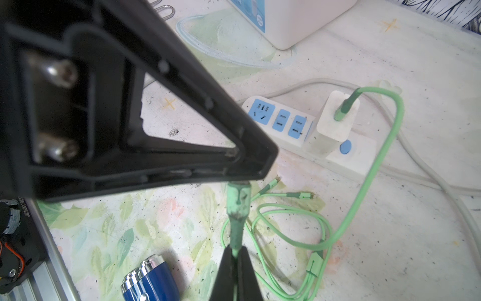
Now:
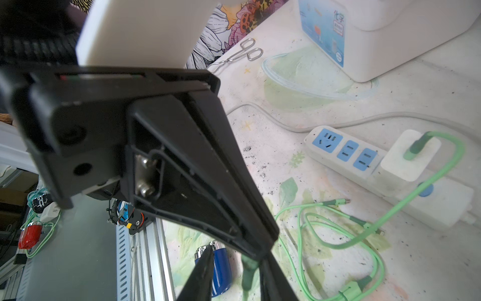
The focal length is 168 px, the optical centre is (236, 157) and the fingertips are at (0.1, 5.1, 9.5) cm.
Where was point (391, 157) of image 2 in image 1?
[324, 120]
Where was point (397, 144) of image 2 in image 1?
[328, 106]
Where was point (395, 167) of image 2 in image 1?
[329, 129]
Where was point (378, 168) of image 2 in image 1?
[314, 133]
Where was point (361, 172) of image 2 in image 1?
[295, 141]
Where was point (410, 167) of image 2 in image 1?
[341, 128]
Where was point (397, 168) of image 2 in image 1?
[331, 130]
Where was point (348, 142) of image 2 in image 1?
[281, 111]
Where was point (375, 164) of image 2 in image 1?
[306, 130]
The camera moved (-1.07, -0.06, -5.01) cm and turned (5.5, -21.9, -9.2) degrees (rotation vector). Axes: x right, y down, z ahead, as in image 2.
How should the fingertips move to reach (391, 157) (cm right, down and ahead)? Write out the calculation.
Same point in image 1: (324, 120)
Lens distortion: small
Corrected for the turn = (324, 120) rotated by (-5.5, 21.9, 9.2) degrees = (436, 152)
Shift in x = 436 - 391 = 45 px
Pixels from centre = 436 - 236 = 200 px
Depth = (focal length · move right - pixels from centre · move ahead) / shift = (168 · (-1.07) - 200 · (-5.01)) / 45 = (-179.76 - (-1002)) / 45 = 822.24 / 45 = 18.3 cm
Right of the camera = (x - centre x) · depth / focal length = (391 - 236) · 18.3 / 168 = 16.9 cm
Down from the camera = (y - centre y) · depth / focal length = (157 - 157) · 18.3 / 168 = 0.0 cm
Offset = (right, down, depth) - fingertips = (16.9, 0.0, 18.3) - (0.1, 5.1, 9.5) = (16.8, -5.1, 8.8) cm
If I closed now, would that point be between the fingertips? no
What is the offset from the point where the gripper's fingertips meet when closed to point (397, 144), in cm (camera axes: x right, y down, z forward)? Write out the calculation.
Same point in image 1: (328, 106)
Lens distortion: small
Corrected for the turn = (328, 106) rotated by (-5.5, 21.9, 9.2) degrees = (446, 134)
Shift in x = 446 - 397 = 49 px
Pixels from centre = 446 - 236 = 210 px
Depth = (focal length · move right - pixels from centre · move ahead) / shift = (168 · (-1.07) - 210 · (-5.01)) / 49 = (-179.76 - (-1052.1)) / 49 = 872.34 / 49 = 17.8 cm
Right of the camera ≈ 17.2 cm
Down from the camera ≈ -1.3 cm
Offset = (right, down, depth) - fingertips = (17.2, -1.3, 17.8) - (0.1, 5.1, 9.5) = (17.1, -6.4, 8.3) cm
If I closed now, would that point be between the fingertips? no
